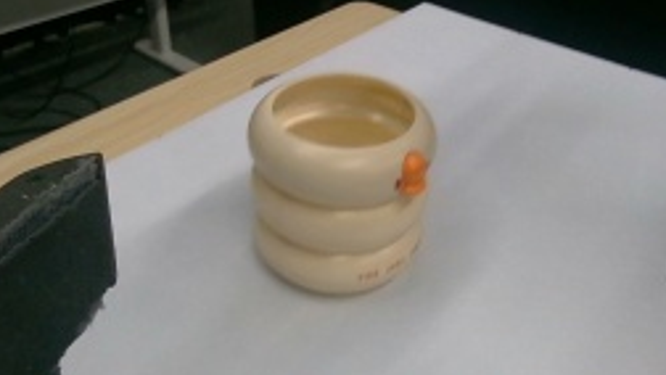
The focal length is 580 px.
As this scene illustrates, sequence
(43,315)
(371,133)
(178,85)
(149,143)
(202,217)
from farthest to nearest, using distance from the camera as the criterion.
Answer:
(178,85) > (149,143) > (202,217) > (371,133) > (43,315)

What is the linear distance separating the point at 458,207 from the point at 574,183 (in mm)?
99

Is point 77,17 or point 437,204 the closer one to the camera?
point 437,204

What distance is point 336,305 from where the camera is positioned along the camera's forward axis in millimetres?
332

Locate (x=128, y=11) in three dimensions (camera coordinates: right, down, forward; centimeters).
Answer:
(-77.2, -66.3, 211.9)

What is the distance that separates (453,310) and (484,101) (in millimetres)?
246

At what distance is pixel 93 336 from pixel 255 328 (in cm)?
8.4

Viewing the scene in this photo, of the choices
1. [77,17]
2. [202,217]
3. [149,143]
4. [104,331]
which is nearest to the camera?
[104,331]

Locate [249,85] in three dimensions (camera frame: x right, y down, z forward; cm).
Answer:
(-8.2, -10.1, 55.9)

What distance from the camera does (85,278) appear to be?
3.26 inches

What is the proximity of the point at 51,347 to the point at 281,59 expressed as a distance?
1.814ft

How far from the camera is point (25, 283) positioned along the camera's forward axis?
2.69 inches

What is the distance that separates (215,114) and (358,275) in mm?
226

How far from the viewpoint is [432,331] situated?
1.054 feet

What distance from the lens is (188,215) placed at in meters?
0.385

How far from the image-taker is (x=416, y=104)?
0.314m

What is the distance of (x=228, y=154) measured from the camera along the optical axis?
0.439m

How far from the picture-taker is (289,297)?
0.335m

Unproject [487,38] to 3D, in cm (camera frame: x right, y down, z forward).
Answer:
(17.3, -16.7, 62.7)

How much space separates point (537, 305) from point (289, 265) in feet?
0.480

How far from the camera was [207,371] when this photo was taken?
0.297 meters

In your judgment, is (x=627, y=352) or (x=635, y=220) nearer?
(x=627, y=352)

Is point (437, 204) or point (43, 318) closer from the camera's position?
point (43, 318)
